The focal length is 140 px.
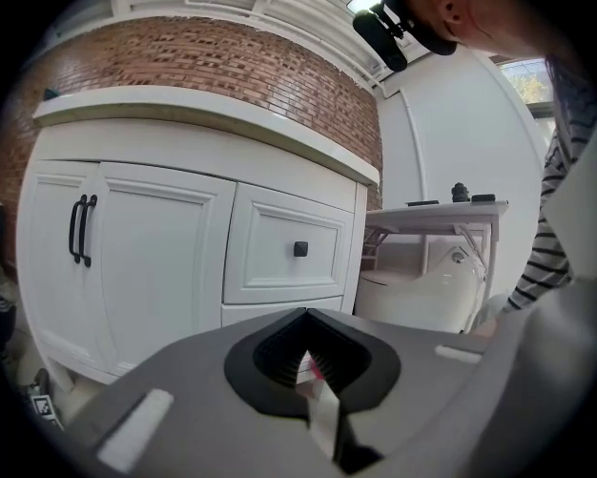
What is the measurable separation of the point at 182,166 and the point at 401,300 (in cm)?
91.8

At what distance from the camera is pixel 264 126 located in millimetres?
220

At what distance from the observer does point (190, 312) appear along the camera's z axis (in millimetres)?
209

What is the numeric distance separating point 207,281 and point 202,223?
0.10 metres

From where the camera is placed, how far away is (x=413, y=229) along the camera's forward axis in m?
0.72

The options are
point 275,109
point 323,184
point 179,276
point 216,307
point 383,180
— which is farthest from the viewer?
point 383,180

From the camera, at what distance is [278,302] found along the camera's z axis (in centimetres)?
28.6

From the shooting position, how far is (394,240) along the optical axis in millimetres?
1046

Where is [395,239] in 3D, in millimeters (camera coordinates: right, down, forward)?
(789, 2, 1042)

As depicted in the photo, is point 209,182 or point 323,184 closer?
point 209,182

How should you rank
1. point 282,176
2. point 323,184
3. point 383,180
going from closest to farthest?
point 282,176 < point 323,184 < point 383,180

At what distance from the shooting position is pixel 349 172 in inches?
13.44

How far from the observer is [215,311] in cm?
22.9

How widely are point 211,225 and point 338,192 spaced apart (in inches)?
11.65

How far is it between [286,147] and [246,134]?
87 millimetres

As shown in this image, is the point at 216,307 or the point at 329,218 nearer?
the point at 216,307

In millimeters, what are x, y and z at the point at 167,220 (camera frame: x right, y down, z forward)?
(-219, -29, 192)

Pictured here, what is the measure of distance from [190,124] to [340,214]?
0.39m

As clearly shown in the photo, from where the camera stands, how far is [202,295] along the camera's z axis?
0.22 metres

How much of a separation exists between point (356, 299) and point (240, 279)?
2.436 ft

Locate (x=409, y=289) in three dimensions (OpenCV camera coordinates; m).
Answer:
(0.538, 0.249, 0.574)

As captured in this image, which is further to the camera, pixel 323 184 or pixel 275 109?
pixel 275 109

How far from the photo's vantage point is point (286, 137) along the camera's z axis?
24.6 centimetres
